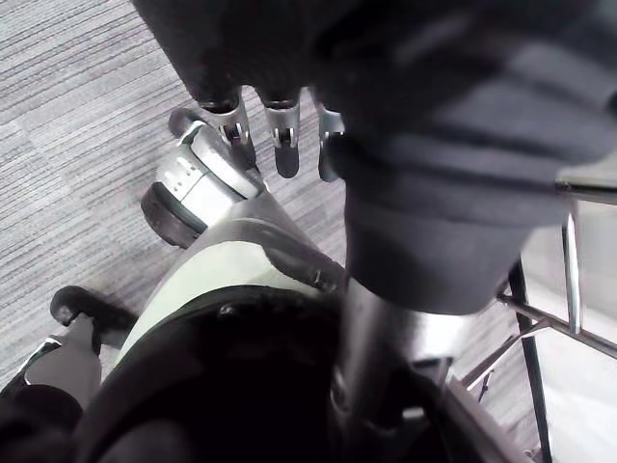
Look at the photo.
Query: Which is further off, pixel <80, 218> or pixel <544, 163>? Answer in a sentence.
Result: It's pixel <80, 218>.
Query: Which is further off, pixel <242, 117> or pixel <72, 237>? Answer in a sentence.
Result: It's pixel <72, 237>.
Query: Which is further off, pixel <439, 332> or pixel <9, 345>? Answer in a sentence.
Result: It's pixel <9, 345>.
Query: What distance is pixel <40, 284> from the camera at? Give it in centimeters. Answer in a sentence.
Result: I'd say 53.1 centimeters.
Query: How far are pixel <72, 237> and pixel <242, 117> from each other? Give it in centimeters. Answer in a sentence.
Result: It's about 56.2 centimeters.
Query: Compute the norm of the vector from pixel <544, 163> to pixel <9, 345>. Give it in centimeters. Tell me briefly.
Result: ~81.2 centimeters
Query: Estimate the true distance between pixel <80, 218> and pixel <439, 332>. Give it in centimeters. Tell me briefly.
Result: Somewhere around 64.5 centimeters.
